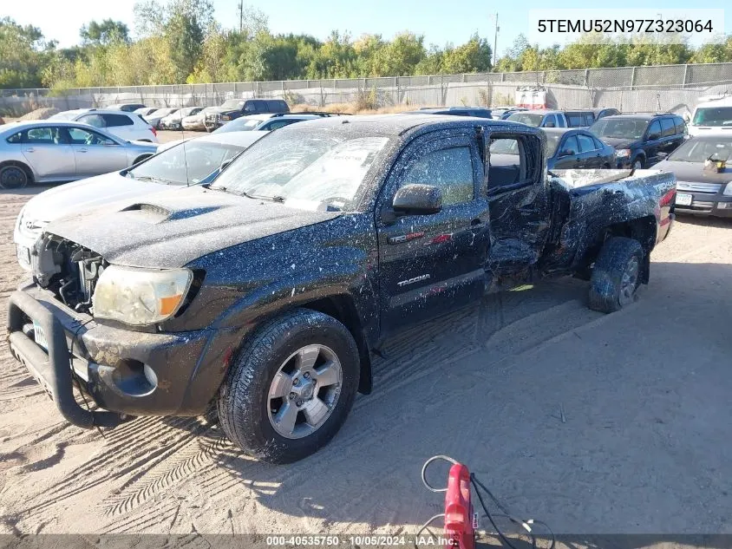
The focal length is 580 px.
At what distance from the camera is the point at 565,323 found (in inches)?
216

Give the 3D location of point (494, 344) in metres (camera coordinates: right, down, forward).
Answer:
(1.10, 0.60, 4.95)

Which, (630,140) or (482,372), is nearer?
(482,372)

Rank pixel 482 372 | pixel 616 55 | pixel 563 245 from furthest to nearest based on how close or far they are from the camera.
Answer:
1. pixel 616 55
2. pixel 563 245
3. pixel 482 372

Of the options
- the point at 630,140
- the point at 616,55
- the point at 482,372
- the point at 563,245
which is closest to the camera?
the point at 482,372

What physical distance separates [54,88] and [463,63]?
3552 centimetres

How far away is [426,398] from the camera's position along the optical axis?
4.04 m

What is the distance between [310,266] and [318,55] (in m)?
58.5

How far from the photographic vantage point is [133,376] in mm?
2894

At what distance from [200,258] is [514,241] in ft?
10.4

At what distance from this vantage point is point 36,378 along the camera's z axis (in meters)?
3.12

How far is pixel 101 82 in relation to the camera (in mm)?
65168

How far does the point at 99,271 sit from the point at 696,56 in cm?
4879

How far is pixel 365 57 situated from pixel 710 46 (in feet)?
100

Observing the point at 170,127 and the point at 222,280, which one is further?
the point at 170,127

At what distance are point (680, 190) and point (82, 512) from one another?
401 inches

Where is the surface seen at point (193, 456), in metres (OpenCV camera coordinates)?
(-1.01, 1.07, 3.39)

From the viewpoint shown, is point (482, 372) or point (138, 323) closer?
point (138, 323)

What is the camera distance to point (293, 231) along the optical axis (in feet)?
10.7

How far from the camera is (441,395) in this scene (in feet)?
13.4

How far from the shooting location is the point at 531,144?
512 cm

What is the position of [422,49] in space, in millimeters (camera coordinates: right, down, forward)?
(5504, -21742, 56097)

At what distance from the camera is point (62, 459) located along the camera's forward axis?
335cm
